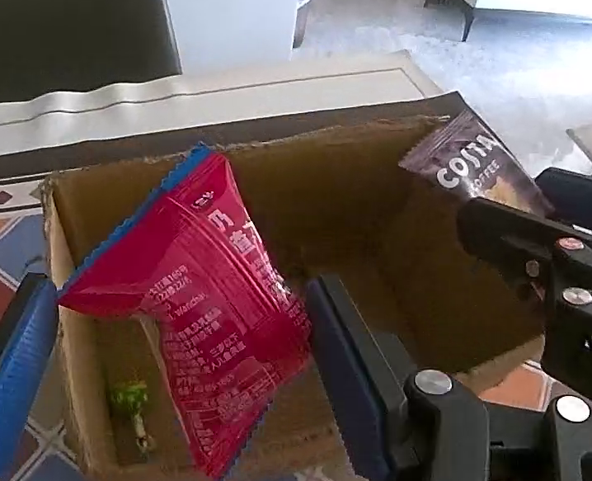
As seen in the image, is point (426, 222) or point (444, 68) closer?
point (426, 222)

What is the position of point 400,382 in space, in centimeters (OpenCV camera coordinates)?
(2.0, 2.6, 9.0)

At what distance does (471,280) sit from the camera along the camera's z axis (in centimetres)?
30.5

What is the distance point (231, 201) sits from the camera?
0.400 ft

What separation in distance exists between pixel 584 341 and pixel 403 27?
2.366m

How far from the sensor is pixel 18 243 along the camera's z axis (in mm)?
369

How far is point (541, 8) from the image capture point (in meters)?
2.168

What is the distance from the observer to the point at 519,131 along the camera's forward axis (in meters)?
1.823

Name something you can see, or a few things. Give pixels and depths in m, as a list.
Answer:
- pink-red snack packet [204,311]: 0.116 m
- open cardboard box [317,204]: 0.313 m
- Costa packet [474,162]: 0.171 m

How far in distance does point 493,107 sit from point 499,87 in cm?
17.3

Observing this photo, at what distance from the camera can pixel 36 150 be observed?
1.425ft

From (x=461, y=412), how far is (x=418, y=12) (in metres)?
2.588

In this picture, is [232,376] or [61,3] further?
[61,3]

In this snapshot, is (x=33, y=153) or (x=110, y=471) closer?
(x=110, y=471)

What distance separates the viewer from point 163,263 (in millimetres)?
115

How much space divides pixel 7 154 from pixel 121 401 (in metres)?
0.281

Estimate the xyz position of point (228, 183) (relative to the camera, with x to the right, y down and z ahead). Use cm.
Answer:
(-1.7, -1.4, 12.4)

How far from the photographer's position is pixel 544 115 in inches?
75.81
